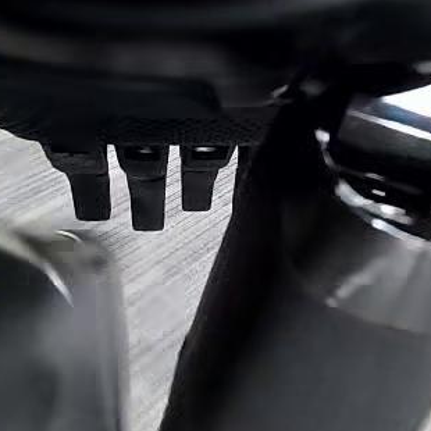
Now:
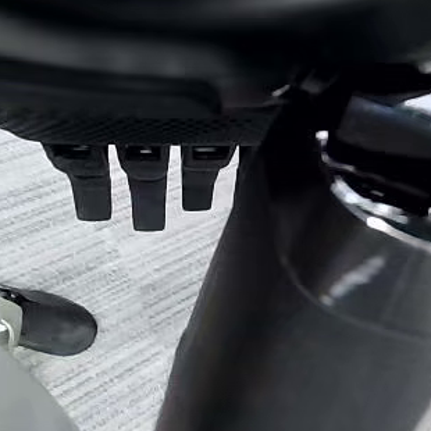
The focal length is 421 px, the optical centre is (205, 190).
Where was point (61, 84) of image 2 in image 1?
on the gripper
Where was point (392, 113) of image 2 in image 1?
moved
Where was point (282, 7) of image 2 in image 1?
on the gripper
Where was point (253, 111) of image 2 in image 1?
on the gripper
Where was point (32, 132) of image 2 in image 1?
on the gripper
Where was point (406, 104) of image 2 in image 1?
moved
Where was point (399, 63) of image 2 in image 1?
on the gripper
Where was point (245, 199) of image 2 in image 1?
on the gripper
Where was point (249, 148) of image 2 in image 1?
on the gripper
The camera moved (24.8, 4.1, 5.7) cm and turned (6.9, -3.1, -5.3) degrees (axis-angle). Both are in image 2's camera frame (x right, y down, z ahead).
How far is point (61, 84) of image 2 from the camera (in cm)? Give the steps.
In image 1: it moves with the camera, so can't triangulate
Depth by eye ≈ 6.2 cm
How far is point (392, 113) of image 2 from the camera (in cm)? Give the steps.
In image 1: it moved, so can't triangulate
Depth by eye ≈ 6.3 cm
